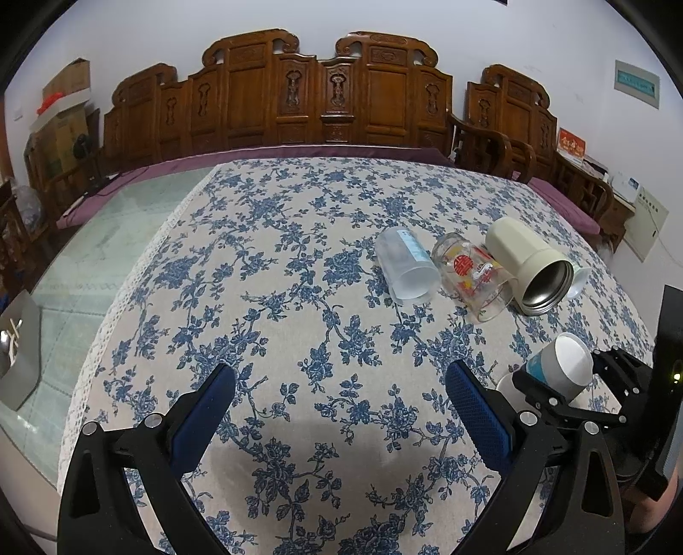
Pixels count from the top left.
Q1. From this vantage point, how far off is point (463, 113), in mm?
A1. I'd estimate 1107 mm.

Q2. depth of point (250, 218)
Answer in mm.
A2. Around 407 mm.

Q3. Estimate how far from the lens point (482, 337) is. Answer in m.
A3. Point (482, 337) sits about 0.258 m away.

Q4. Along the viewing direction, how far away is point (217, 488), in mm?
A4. About 145 mm from the camera.

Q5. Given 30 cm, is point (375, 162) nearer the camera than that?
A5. No.

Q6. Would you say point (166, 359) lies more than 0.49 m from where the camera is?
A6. No.

